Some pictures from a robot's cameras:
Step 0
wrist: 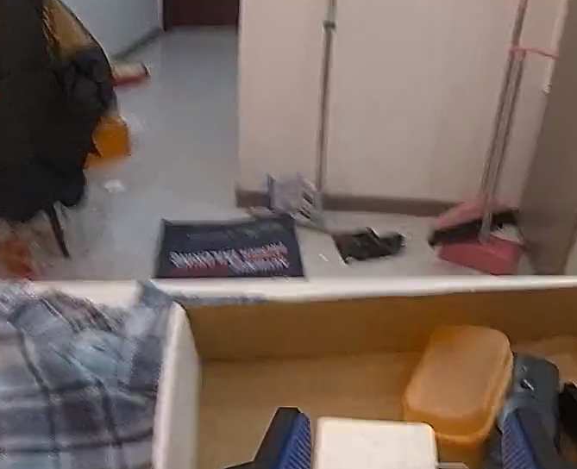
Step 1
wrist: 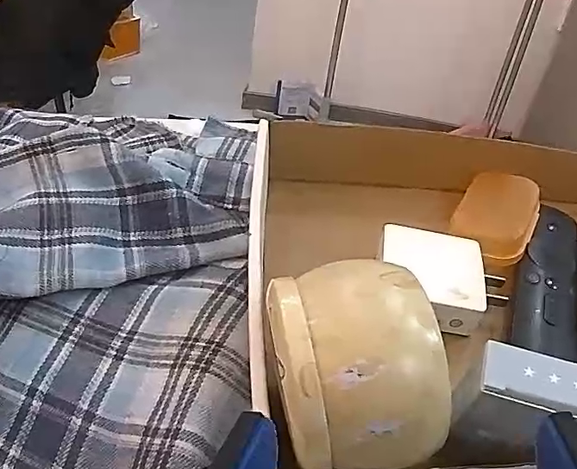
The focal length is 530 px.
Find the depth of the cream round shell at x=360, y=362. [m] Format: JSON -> {"value_m": 0.14}
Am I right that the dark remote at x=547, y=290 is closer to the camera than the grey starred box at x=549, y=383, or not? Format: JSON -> {"value": false}
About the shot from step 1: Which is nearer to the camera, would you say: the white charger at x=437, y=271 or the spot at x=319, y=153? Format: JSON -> {"value": "white charger at x=437, y=271"}
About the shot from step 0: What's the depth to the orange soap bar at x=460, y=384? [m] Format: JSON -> {"value_m": 0.22}
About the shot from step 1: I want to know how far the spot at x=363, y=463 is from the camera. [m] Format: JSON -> {"value_m": 0.14}
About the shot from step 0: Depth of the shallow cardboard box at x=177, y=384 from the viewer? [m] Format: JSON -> {"value_m": 0.21}
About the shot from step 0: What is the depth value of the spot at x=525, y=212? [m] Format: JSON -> {"value_m": 1.60}
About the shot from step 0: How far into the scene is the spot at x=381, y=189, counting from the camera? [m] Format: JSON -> {"value_m": 1.71}
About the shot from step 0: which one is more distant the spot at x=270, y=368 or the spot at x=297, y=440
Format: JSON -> {"value": "spot at x=270, y=368"}
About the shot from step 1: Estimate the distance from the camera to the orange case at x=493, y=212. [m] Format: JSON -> {"value_m": 0.26}
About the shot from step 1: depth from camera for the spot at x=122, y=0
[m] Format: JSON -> {"value_m": 1.20}
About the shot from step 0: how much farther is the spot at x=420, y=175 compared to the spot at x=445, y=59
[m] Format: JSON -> {"value_m": 0.22}
